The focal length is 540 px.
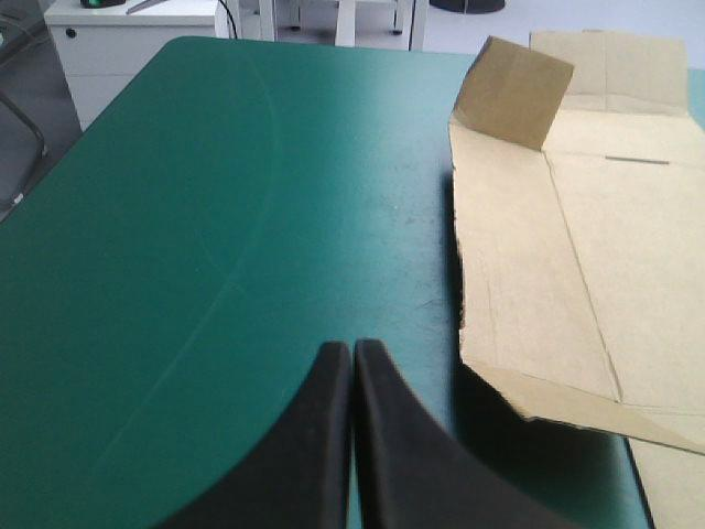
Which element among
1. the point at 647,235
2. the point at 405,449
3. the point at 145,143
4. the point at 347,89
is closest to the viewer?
the point at 405,449

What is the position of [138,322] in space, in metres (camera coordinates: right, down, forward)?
(-0.137, 0.056, 0.358)

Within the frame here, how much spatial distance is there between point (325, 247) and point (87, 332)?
0.565 ft

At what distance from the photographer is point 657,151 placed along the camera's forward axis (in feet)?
1.797

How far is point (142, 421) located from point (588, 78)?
570 mm

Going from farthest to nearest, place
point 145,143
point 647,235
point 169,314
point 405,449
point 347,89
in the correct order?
point 347,89, point 145,143, point 647,235, point 169,314, point 405,449

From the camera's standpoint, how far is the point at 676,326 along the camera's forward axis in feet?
1.210

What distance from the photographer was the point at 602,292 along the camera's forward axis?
392 millimetres

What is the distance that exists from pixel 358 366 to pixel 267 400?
0.758 ft

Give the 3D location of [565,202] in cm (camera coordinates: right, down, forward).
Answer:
(18.9, -3.1, 47.6)

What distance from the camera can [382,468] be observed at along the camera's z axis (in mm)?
71

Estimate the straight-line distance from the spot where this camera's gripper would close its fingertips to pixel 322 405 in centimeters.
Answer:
3.3

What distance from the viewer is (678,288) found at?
0.397m

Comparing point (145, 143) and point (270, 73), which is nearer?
point (145, 143)

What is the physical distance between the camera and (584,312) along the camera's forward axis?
376 mm

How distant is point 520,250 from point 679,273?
11.4 cm

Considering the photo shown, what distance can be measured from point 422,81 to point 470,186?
230 mm

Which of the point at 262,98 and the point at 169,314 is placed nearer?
the point at 169,314

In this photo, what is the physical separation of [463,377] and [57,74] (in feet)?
8.708

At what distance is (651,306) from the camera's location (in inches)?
15.07

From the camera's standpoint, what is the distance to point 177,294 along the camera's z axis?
377 millimetres

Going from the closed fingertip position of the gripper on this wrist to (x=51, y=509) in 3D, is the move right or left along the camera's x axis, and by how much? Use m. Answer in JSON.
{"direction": "left", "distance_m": 0.146}

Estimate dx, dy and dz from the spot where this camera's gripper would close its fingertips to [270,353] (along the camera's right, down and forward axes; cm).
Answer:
(-5.0, 4.1, 22.2)

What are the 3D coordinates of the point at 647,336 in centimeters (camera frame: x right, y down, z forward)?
(19.6, 6.5, 36.1)

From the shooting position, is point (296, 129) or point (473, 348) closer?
point (473, 348)

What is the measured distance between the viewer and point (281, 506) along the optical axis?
6.2cm

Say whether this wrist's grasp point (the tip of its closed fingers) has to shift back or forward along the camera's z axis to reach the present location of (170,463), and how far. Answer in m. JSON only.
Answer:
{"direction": "forward", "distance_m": 0.167}
